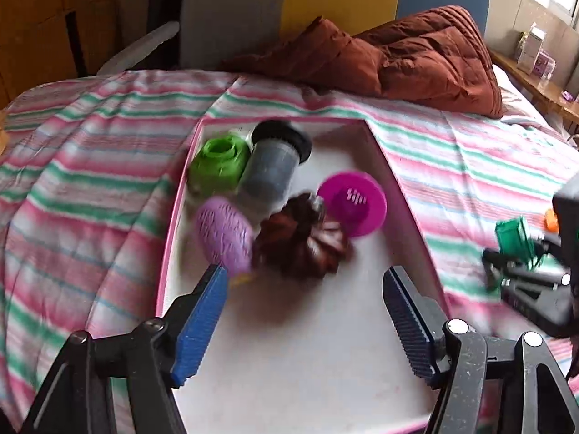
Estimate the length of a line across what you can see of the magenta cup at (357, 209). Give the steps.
True size ≈ 5.2 cm
Opposite edges: (340, 172), (369, 234)
Size in pixels = sqrt((369 - 340)^2 + (234 - 172)^2) = 68 px
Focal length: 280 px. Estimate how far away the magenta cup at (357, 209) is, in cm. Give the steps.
Depth = focal length * true size / size in pixels = 280 * 5.2 / 68 = 21.4 cm
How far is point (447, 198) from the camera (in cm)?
28.0
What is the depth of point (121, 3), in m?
0.868
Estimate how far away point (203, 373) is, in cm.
14.4
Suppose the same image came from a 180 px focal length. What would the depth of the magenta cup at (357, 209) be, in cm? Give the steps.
Depth = focal length * true size / size in pixels = 180 * 5.2 / 68 = 13.8 cm
